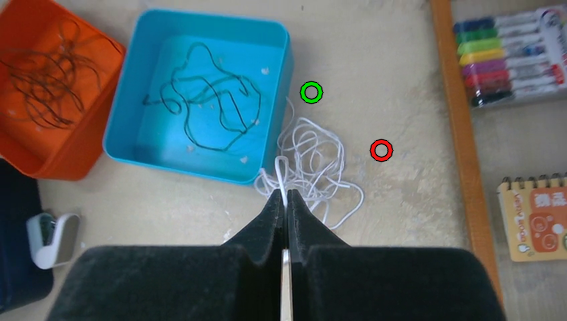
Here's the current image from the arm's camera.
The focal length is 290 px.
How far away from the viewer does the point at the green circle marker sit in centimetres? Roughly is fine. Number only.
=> 36
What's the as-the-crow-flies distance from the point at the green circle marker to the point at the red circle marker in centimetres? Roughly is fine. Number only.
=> 11
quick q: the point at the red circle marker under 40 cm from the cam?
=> Yep.
